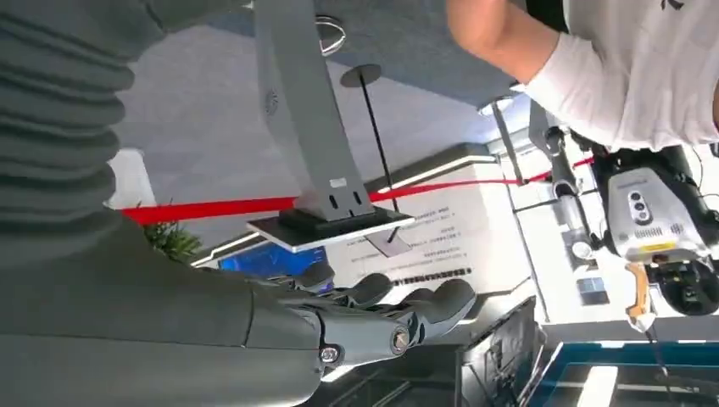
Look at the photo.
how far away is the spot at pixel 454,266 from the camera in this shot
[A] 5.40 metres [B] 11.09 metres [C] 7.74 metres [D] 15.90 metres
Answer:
A
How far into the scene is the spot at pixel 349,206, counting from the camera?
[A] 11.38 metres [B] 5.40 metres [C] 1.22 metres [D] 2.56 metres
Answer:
C
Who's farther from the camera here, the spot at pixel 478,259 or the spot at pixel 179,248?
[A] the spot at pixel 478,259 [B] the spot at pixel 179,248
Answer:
A
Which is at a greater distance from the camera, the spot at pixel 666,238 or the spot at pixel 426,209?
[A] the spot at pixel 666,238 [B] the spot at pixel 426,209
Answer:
B
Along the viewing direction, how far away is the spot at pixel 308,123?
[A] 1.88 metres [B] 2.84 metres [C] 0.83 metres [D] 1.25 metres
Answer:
D
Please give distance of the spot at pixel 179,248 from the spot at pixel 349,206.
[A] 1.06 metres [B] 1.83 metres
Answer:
B
